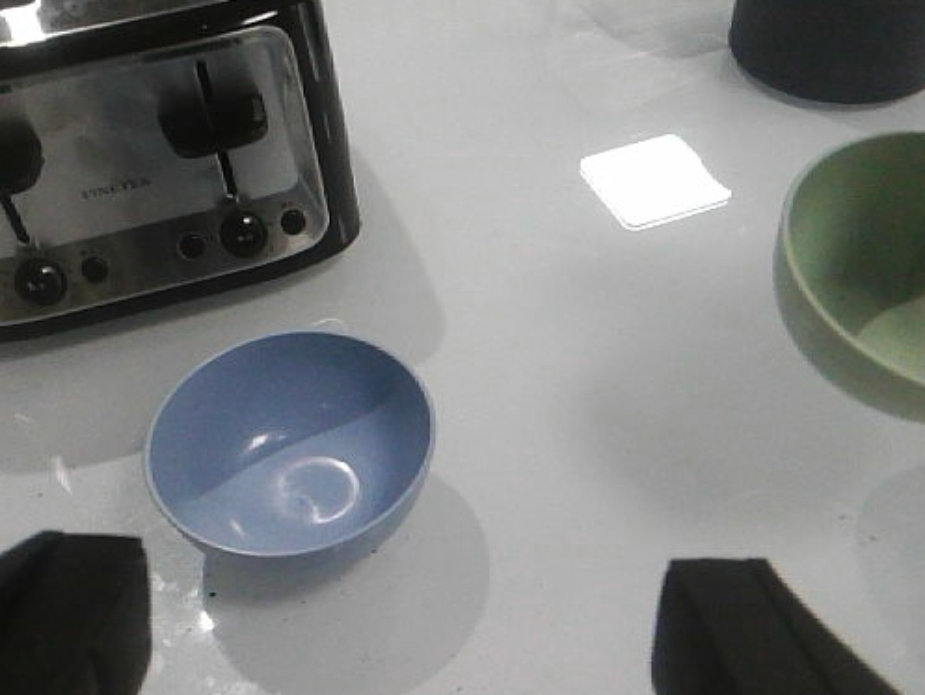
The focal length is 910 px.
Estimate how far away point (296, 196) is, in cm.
53.2
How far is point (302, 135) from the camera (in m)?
0.505
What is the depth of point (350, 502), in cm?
45.4
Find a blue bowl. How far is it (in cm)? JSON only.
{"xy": [289, 449], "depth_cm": 47.6}
